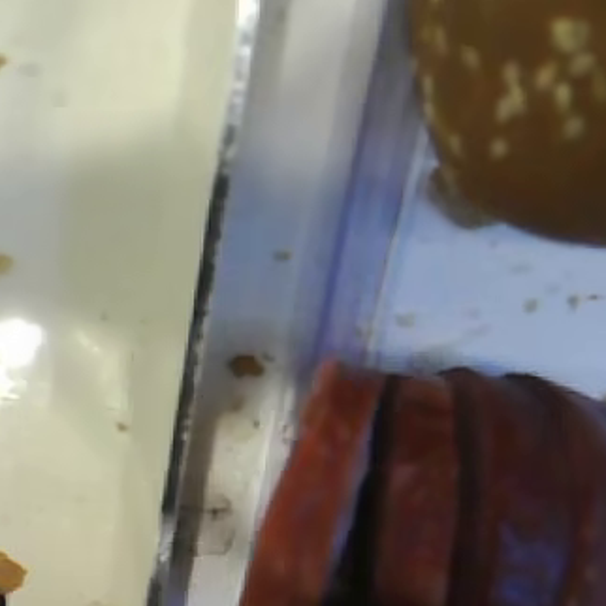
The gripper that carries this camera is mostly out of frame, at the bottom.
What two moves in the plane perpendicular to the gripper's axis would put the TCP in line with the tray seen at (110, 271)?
Left 1.0 cm, up 3.0 cm.
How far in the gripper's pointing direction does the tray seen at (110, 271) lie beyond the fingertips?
6.0 cm.
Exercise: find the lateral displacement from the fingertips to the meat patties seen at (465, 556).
Right 4.0 cm.
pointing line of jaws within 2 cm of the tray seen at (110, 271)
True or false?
False.
